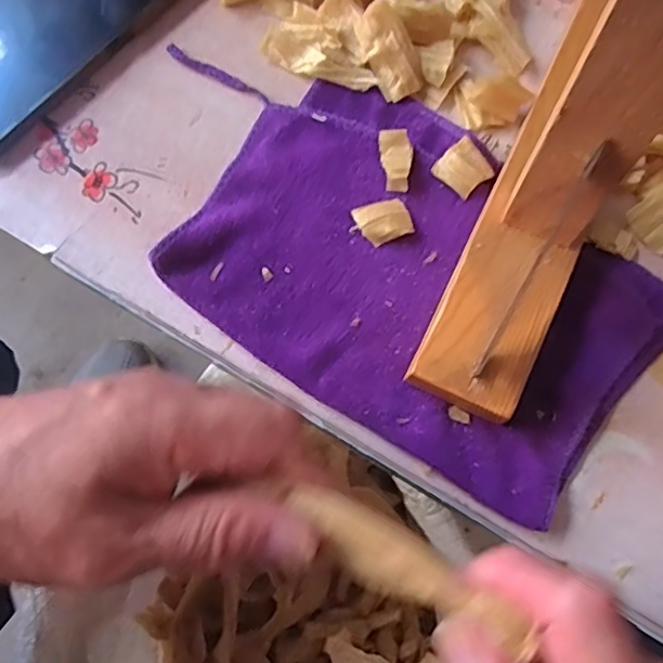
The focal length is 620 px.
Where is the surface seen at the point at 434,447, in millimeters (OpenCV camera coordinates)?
(45, 51, 271)

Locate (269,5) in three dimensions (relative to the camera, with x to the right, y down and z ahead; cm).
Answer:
(-3.4, -17.6, 33.9)

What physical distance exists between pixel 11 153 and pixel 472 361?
24.8cm

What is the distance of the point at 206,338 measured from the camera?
0.290 meters

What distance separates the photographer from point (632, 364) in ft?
0.938

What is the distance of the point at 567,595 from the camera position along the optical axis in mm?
173

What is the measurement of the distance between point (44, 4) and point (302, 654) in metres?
0.480

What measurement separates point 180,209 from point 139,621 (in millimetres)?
339

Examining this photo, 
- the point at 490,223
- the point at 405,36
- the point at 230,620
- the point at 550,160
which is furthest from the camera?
the point at 230,620

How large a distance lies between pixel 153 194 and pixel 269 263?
72mm

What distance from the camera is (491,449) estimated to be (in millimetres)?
270

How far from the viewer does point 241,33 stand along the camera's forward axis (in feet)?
1.113

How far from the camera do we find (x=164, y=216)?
0.307m

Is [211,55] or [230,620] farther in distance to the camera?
[230,620]

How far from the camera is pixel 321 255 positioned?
0.294 meters

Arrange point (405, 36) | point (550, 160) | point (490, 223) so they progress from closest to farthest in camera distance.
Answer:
point (550, 160) → point (490, 223) → point (405, 36)

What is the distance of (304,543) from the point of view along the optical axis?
7.68 inches

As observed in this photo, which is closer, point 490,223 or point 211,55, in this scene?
point 490,223

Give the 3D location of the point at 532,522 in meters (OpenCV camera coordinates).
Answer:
(0.085, 0.081, 0.261)

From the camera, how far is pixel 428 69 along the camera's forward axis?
1.046 feet

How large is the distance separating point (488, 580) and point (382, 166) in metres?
0.196

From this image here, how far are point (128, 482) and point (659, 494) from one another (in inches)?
8.91
